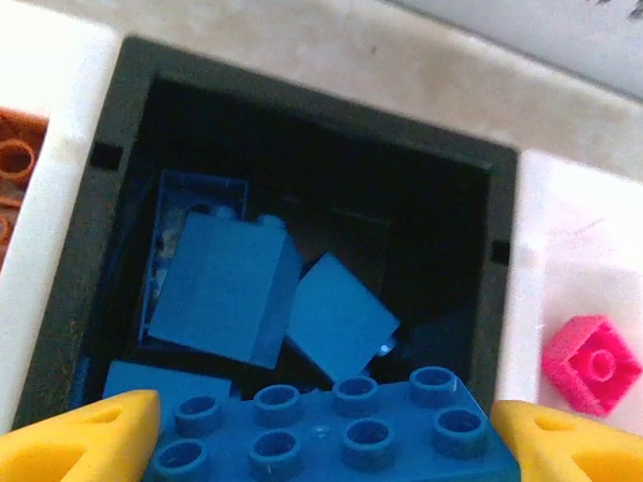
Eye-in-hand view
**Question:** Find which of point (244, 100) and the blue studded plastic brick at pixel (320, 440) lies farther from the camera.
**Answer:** point (244, 100)

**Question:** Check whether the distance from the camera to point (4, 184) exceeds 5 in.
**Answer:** yes

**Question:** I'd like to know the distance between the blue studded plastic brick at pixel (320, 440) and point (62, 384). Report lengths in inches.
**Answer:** 2.6 in

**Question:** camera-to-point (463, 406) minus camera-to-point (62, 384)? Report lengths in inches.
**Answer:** -0.9 in

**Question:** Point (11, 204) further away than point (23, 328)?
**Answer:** yes

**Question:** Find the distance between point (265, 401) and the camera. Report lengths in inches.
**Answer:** 3.6 in

